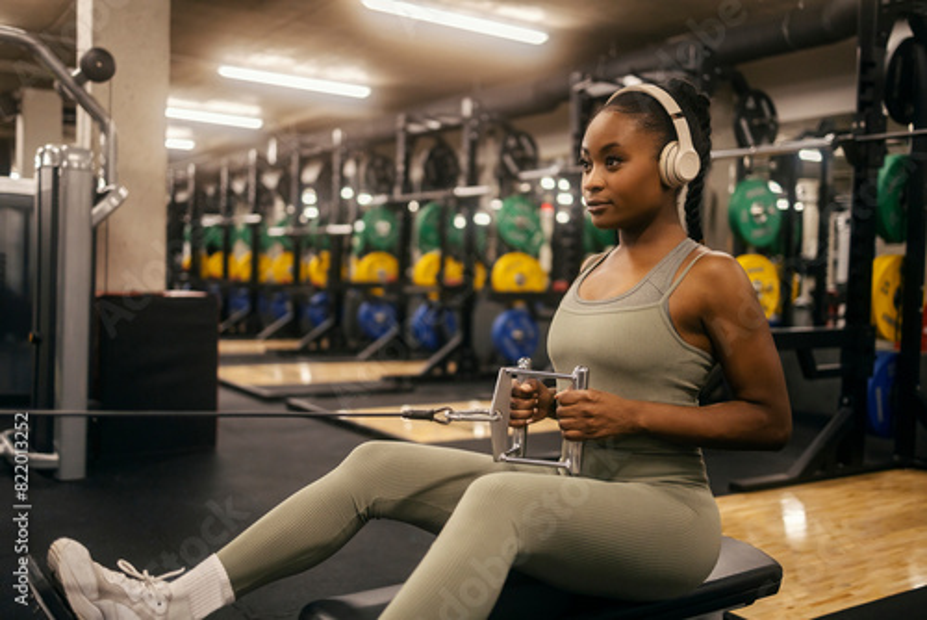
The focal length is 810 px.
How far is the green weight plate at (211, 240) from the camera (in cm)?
1112.5
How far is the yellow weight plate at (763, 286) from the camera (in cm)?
458.6
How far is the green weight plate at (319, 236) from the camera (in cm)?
922.7
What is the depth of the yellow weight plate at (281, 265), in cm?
939.1
